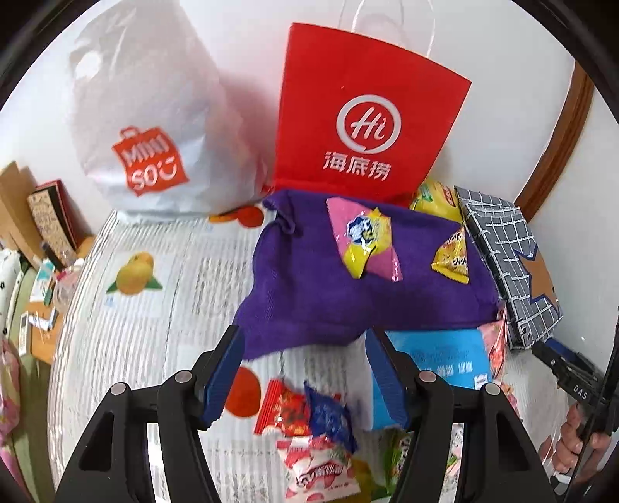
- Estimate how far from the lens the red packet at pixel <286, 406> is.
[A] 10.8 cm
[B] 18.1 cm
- B
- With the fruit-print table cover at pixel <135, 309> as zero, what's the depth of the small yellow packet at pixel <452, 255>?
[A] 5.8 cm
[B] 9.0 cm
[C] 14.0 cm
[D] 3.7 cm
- B
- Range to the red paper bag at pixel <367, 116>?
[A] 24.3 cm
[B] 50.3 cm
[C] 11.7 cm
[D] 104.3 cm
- A
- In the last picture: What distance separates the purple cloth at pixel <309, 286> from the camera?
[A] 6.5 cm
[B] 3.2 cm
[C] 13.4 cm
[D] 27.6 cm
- D
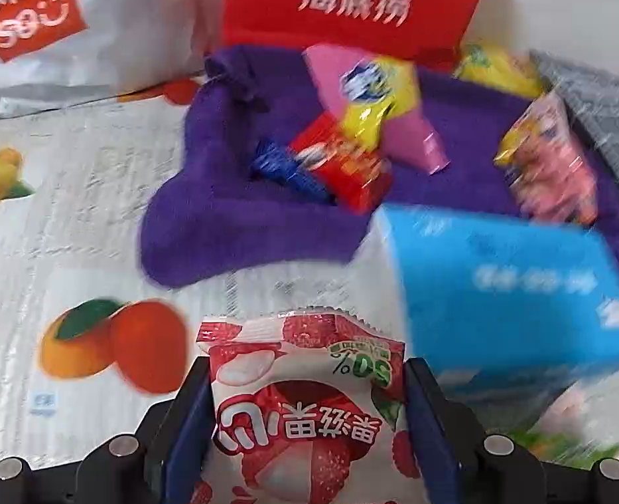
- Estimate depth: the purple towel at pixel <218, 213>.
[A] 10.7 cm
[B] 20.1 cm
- B
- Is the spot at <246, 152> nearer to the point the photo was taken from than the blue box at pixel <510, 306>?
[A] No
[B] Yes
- A
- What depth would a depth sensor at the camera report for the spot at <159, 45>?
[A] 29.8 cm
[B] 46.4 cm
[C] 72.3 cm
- A
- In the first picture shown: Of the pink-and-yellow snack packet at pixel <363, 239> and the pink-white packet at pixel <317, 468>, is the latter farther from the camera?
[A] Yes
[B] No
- B
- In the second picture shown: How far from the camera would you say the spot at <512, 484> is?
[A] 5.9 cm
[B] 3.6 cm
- A
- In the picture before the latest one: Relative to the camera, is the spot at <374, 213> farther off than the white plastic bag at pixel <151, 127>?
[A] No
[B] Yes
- B
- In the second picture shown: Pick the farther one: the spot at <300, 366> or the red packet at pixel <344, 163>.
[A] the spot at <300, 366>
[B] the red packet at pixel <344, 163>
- B
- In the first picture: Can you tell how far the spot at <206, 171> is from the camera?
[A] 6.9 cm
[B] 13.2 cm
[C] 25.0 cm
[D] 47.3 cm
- C
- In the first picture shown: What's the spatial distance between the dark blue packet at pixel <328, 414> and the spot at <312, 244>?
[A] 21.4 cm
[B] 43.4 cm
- A
